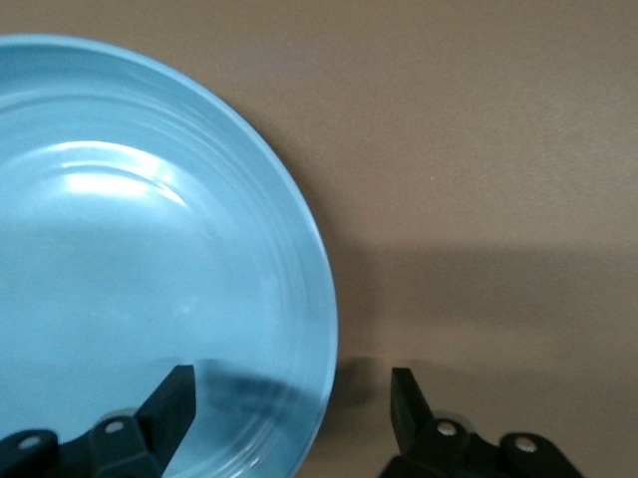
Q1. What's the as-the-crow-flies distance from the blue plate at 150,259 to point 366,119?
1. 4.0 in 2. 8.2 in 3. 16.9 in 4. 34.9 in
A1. 1

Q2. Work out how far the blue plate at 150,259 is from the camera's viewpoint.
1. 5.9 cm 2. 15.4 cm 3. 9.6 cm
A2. 2

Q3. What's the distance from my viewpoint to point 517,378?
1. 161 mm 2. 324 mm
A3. 1

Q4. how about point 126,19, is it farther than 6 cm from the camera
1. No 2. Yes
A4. 2

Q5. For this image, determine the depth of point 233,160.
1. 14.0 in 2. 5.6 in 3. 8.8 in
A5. 2

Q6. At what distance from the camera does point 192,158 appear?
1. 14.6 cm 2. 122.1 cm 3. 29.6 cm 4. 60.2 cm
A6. 1

